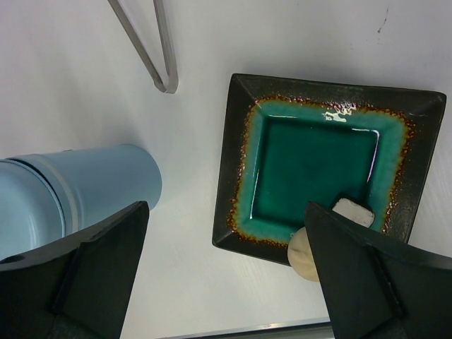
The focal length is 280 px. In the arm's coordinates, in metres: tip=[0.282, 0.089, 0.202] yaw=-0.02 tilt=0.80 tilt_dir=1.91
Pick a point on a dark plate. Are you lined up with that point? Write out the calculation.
Dark plate: pixel (304, 141)
Where the gripper would land if lowered vertically: (281, 168)
Gap right in the image: about 0.024 m
Gap up in the image: about 0.030 m
Image right, in the arm's axes = (cos(yaw), sin(yaw)) = (cos(-0.02), sin(-0.02)) = (1.000, -0.020)
Image up, in the arm's axes = (-sin(yaw), cos(yaw)) = (0.020, 1.000)
Move = gap right * image right + gap up * image up = 0.024 * (1.000, -0.020) + 0.030 * (0.020, 1.000) = (0.025, 0.030) m
Target = tip + move = (0.282, 0.089) + (0.025, 0.030) = (0.307, 0.119) m
Distance to move = sqrt(0.025^2 + 0.030^2) = 0.039 m
Lined up (within 0.02 m)? 0.039 >= 0.02, so no
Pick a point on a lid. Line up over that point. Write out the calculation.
Lid: pixel (32, 222)
Where the gripper would land if lowered vertically: (281, 168)
Gap right in the image: about -0.185 m
Gap up in the image: about -0.033 m
Image right, in the arm's axes = (cos(yaw), sin(yaw)) = (cos(-0.02), sin(-0.02)) = (1.000, -0.020)
Image up, in the arm's axes = (-sin(yaw), cos(yaw)) = (0.020, 1.000)
Move = gap right * image right + gap up * image up = -0.185 * (1.000, -0.020) + (-0.033) * (0.020, 1.000) = (-0.186, -0.029) m
Target = tip + move = (0.282, 0.089) + (-0.186, -0.029) = (0.096, 0.060) m
Distance to move = sqrt((-0.186)^2 + (-0.029)^2) = 0.188 m
Lined up before moving (within 0.02 m)? 0.188 >= 0.02, so no
